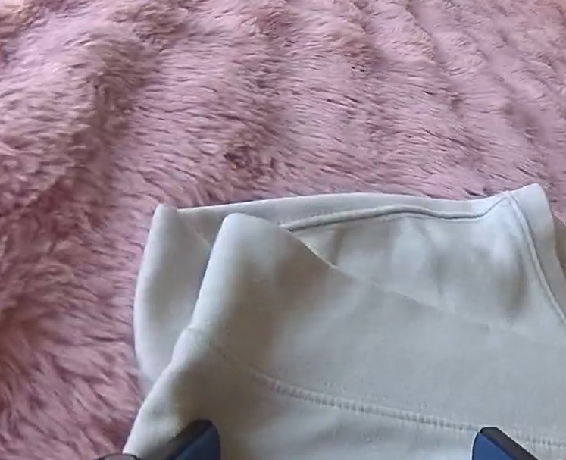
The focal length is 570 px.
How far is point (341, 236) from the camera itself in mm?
204

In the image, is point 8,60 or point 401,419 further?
point 8,60

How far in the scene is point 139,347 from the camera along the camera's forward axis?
0.148 metres

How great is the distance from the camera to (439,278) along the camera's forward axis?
0.209 meters

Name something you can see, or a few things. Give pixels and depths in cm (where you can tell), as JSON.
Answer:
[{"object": "white garment", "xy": [407, 298]}, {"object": "fluffy pink blanket", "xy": [29, 70], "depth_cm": 21.5}]

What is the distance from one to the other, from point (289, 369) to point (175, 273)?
43 mm

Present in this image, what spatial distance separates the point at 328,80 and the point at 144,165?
0.139 m

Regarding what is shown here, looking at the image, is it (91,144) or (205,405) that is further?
(91,144)

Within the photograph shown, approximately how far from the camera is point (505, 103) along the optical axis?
386 mm

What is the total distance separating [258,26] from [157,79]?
10.6cm

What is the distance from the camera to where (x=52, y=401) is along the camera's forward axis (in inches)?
5.16

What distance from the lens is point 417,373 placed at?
166 millimetres

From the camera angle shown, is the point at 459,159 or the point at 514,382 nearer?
the point at 514,382

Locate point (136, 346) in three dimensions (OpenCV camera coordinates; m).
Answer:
(-0.041, 0.031, 0.150)

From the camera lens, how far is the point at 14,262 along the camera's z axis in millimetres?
156

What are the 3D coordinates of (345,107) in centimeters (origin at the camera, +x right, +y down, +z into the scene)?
(3.1, -6.3, 28.1)

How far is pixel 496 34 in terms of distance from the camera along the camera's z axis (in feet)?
1.923

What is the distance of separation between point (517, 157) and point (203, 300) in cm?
24.7
